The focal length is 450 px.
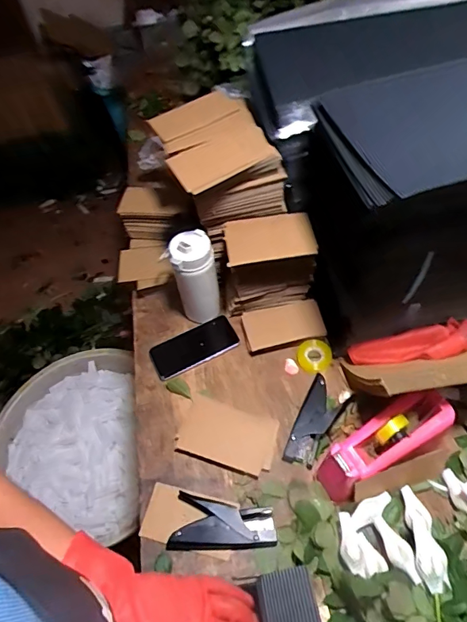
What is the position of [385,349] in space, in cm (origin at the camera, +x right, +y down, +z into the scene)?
(24.8, 6.2, 72.9)

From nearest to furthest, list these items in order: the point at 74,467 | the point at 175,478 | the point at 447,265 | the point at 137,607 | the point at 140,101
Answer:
1. the point at 137,607
2. the point at 447,265
3. the point at 175,478
4. the point at 74,467
5. the point at 140,101

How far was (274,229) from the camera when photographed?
74.5 centimetres

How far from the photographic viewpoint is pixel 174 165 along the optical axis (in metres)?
0.692

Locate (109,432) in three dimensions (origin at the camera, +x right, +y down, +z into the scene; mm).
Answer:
(-357, 349, 1286)

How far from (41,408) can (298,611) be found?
42.75 inches

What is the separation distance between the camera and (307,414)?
724 millimetres

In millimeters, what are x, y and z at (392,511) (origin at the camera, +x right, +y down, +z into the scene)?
(230, 290, 647)

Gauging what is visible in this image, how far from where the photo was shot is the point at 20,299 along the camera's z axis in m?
2.145

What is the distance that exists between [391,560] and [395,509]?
8.2cm

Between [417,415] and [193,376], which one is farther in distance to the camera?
[193,376]

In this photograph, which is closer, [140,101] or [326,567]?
[326,567]

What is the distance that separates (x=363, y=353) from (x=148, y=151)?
631mm

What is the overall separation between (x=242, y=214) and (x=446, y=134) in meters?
0.322

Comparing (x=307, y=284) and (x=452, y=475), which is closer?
(x=452, y=475)

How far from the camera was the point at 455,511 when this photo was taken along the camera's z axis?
62.6 cm

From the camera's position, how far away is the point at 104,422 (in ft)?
4.253

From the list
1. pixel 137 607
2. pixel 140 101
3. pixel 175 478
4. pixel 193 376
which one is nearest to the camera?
pixel 137 607

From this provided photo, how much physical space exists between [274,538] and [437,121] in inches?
24.14

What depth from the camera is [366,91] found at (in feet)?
1.814

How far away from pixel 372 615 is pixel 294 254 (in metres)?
0.491

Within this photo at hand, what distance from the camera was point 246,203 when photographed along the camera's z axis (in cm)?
73.6

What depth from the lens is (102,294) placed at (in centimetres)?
181.1
